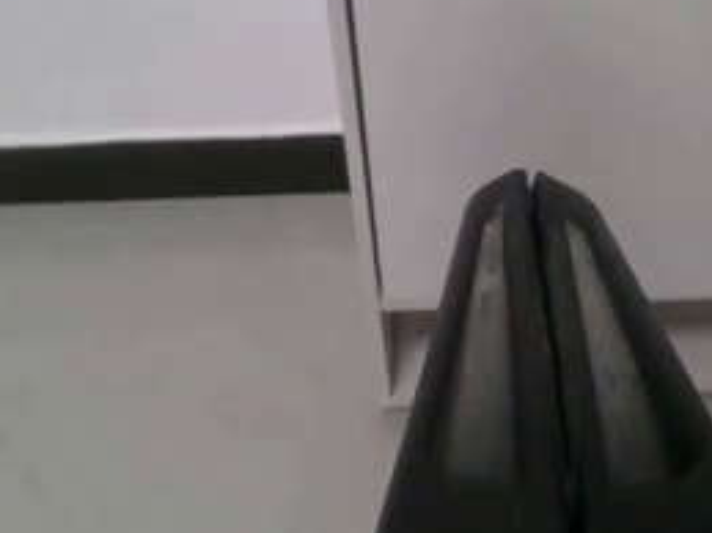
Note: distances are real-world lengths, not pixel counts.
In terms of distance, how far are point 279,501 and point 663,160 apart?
367 mm

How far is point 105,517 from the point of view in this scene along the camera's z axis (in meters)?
0.666

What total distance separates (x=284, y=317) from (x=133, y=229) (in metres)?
0.174

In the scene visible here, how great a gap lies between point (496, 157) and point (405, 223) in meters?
0.072

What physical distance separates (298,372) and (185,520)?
0.141 metres

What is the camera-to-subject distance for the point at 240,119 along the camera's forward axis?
0.786 meters

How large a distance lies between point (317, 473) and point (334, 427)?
0.130ft

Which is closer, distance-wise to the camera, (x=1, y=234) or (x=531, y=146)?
(x=531, y=146)

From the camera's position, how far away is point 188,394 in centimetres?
72.2

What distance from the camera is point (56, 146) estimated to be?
31.69 inches

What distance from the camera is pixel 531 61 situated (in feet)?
1.485

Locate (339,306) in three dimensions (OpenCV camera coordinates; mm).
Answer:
(-13, 33, 762)

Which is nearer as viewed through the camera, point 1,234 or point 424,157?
point 424,157

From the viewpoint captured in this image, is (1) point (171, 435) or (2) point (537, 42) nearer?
(2) point (537, 42)

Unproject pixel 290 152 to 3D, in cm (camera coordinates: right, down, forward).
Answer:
(-5.8, -10.2, 80.2)

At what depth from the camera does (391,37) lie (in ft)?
1.449

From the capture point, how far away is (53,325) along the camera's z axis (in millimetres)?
771

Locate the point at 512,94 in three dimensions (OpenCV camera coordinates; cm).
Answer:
(8.3, -9.2, 46.7)

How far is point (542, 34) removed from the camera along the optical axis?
44.0 cm

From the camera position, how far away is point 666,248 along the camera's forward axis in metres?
0.555

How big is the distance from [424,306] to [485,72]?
0.603 ft
